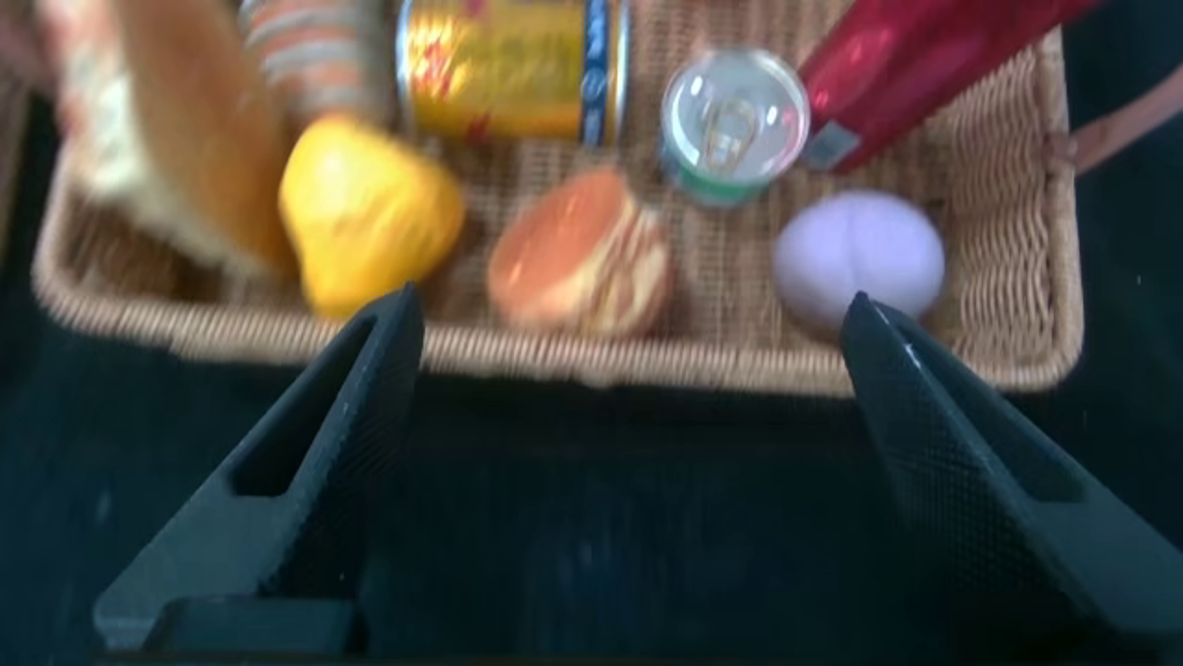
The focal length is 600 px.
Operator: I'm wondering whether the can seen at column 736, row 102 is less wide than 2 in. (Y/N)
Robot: N.
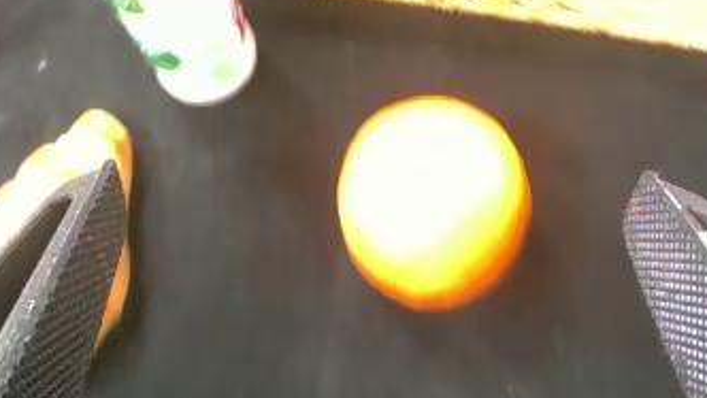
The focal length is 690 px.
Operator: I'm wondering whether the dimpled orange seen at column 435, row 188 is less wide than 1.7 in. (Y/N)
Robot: N.
